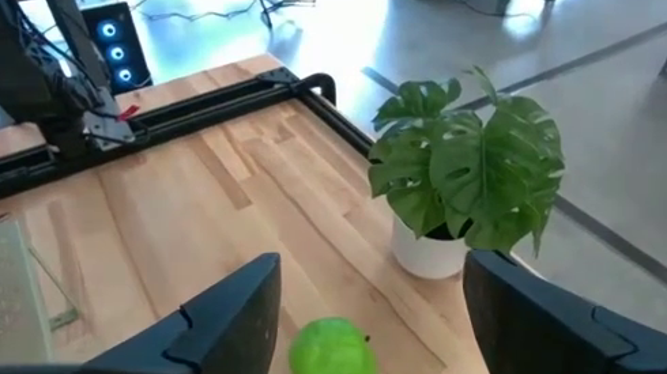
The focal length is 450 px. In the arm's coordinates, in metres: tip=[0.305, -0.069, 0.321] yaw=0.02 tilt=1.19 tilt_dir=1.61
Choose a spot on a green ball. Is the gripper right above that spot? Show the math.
Green ball: at (332, 359)
Spot straight below the gripper: below the image
Offset right in the image ≈ -0.032 m
Offset up in the image ≈ 0.115 m
Image right, in the arm's axes = (cos(yaw), sin(yaw)) = (cos(0.02), sin(0.02)) = (1.000, 0.020)
Image up, in the arm's axes = (-sin(yaw), cos(yaw)) = (-0.020, 1.000)
Move = offset right × image right + offset up × image up = -0.032 × (1.000, 0.020) + 0.115 × (-0.020, 1.000) = (-0.034, 0.114) m
New position = tip + move = (0.305, -0.069) + (-0.034, 0.114) = (0.271, 0.045) m
Distance to move = √((-0.034)² + 0.114²) = 0.119 m
Lined up (within 0.02 m)? 0.119 ≥ 0.02, so no
